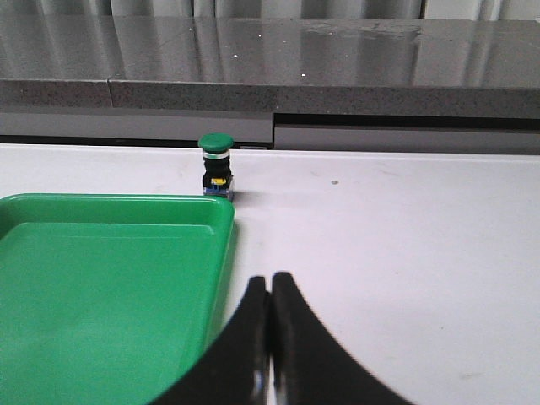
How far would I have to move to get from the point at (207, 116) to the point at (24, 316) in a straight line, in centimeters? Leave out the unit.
34.6
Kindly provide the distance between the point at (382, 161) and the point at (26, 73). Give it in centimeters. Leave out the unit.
52.5
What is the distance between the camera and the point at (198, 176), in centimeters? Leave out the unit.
53.3
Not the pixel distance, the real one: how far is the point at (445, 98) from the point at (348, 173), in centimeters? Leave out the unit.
15.8
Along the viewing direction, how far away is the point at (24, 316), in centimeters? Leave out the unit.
33.2
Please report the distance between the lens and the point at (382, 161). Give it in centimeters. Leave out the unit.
56.6
